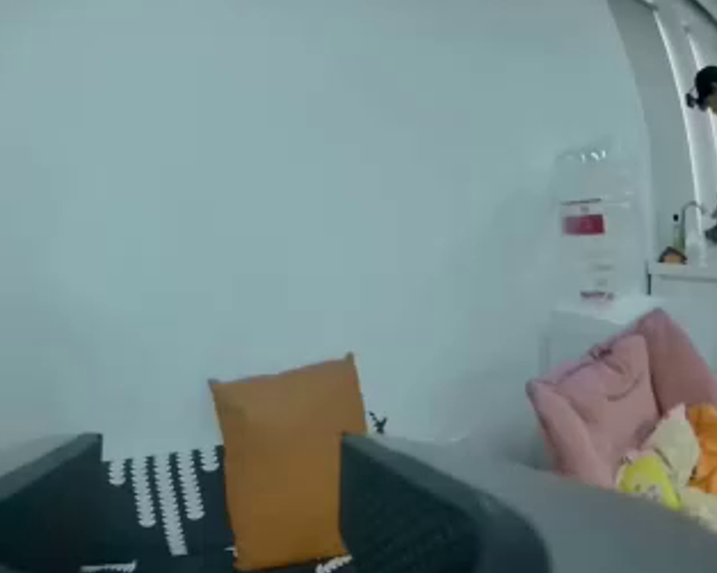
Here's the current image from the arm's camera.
- Euclidean the orange pillow located at 288,459–the spot at pixel 195,206: 66.7 centimetres
- depth order the spot at pixel 165,405 vs the spot at pixel 85,158 - farther: The spot at pixel 165,405
- the orange pillow located at 288,459 observed depth: 77.9 centimetres
- 3D distance between the spot at pixel 165,405 and the spot at pixel 482,434: 109.2 centimetres
- nearer to lens (the spot at pixel 434,1 / the spot at pixel 254,7): The spot at pixel 254,7
